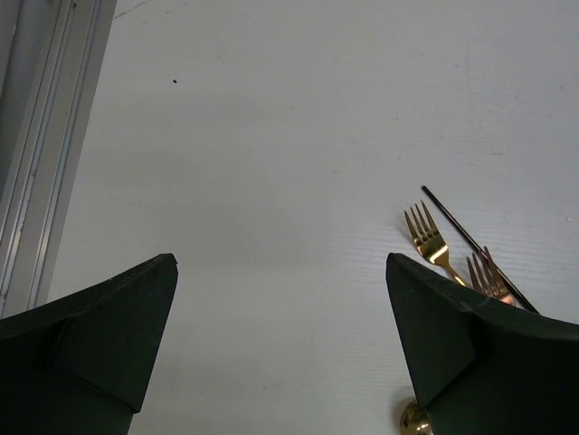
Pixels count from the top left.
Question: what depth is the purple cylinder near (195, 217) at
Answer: I can't answer that: there isn't a purple cylinder in the photo.

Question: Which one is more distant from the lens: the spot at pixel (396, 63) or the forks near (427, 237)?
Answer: The spot at pixel (396, 63) is the more distant one.

